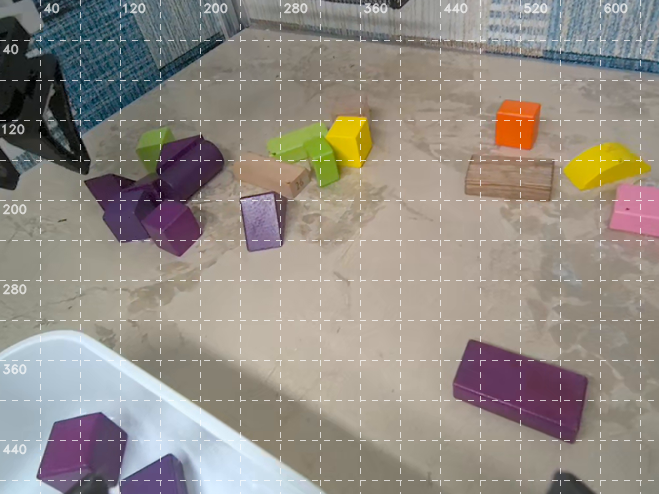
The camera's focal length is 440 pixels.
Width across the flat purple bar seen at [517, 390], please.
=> 1.2 inches
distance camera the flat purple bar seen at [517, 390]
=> 8.8 inches
